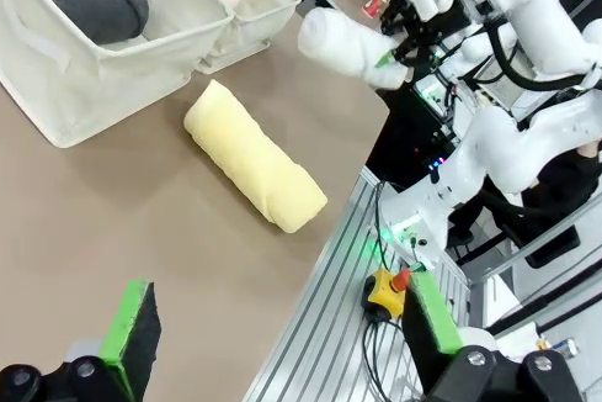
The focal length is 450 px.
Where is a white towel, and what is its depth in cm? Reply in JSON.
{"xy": [340, 46], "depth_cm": 63.6}
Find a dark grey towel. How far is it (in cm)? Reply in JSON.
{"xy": [97, 6], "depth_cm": 50.7}
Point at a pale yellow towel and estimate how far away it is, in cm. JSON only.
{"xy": [251, 157], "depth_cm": 56.0}
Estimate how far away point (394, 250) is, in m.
1.037
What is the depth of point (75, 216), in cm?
41.2
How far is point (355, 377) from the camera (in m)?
0.722
